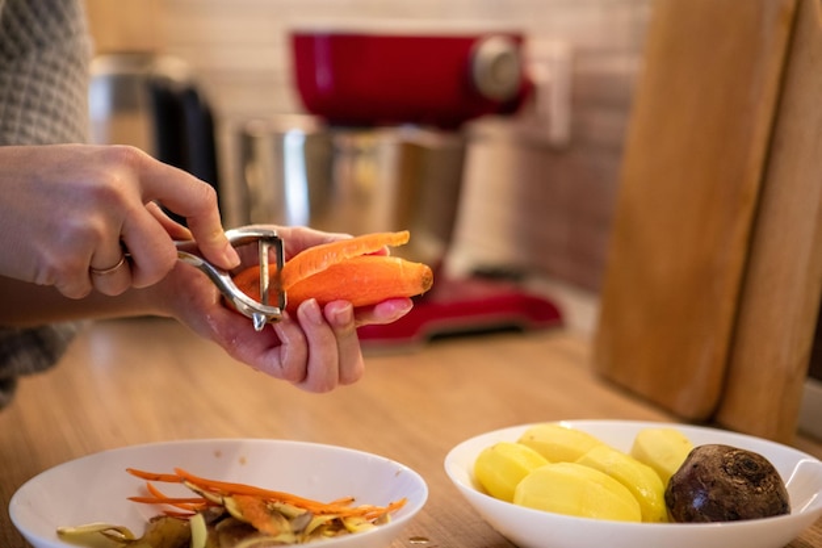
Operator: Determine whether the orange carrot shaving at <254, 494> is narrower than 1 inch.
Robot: Yes
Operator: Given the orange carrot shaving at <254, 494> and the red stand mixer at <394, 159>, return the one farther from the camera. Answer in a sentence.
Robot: Comparing how far the orange carrot shaving at <254, 494> and the red stand mixer at <394, 159> are from the camera, the farther is the red stand mixer.
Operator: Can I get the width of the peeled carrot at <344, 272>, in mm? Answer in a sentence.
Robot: In reality, the peeled carrot at <344, 272> is 32 millimetres wide.
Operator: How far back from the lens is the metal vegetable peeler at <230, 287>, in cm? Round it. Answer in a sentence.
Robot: The range from the camera to the metal vegetable peeler at <230, 287> is 90 centimetres.
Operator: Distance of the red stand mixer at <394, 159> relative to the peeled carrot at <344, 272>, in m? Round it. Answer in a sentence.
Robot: The distance separating the peeled carrot at <344, 272> and the red stand mixer at <394, 159> is roughly 0.60 metres.
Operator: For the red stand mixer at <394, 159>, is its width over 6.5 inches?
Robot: Yes
